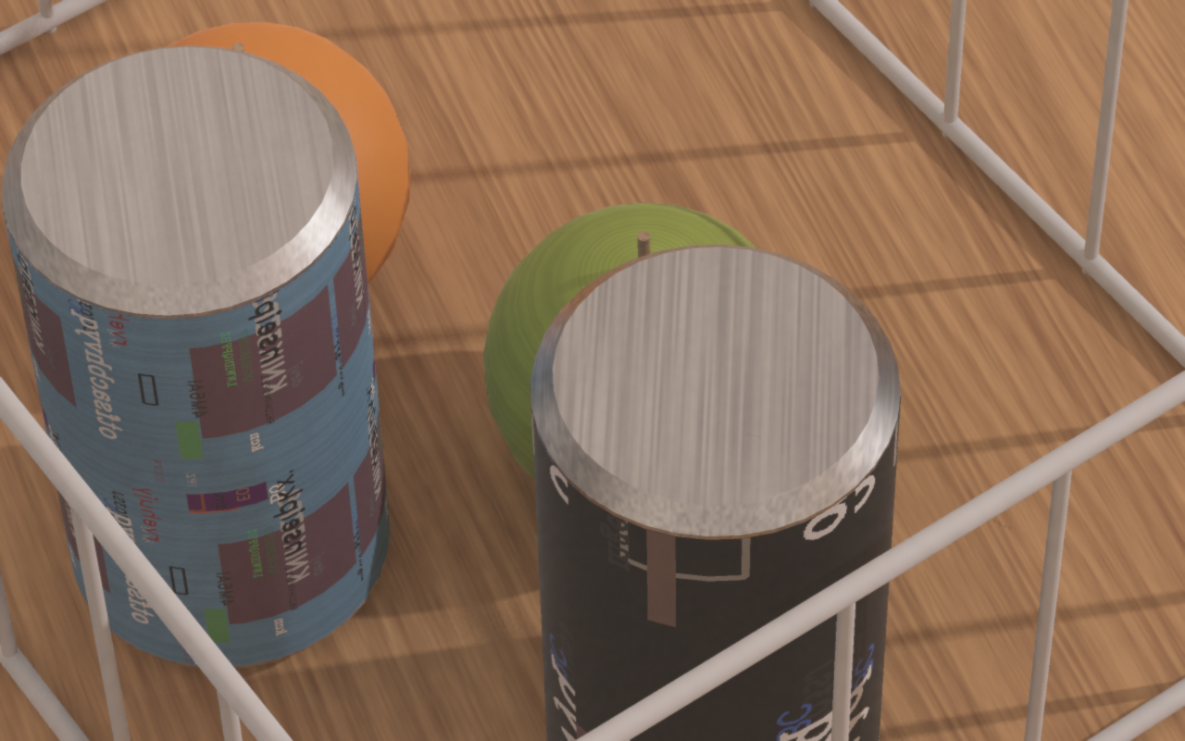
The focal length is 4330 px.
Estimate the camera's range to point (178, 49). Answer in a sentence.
The distance between the lens and point (178, 49) is 0.819 m.
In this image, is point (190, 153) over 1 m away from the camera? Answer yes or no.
no
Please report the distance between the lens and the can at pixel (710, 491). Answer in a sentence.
The range from the camera to the can at pixel (710, 491) is 0.752 m.
